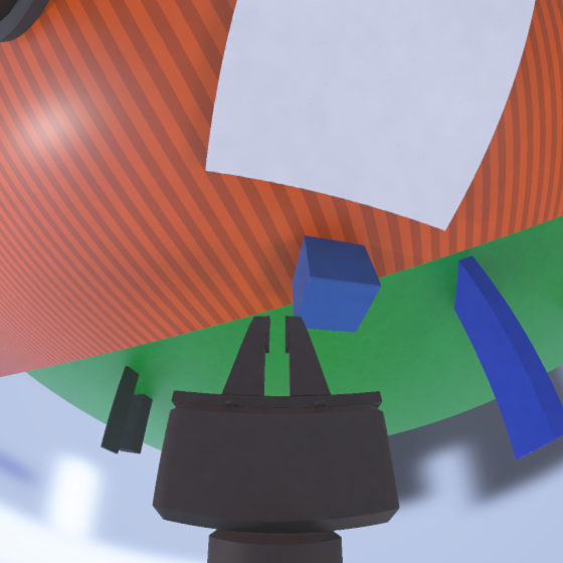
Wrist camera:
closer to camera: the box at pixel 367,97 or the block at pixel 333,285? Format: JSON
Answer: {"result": "box"}
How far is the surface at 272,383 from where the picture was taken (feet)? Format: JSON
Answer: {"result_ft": 7.0}
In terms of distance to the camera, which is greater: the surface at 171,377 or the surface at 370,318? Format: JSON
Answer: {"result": "surface at 171,377"}
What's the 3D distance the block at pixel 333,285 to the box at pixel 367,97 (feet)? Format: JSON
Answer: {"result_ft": 0.4}
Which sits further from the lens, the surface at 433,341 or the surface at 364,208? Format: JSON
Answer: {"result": "surface at 433,341"}
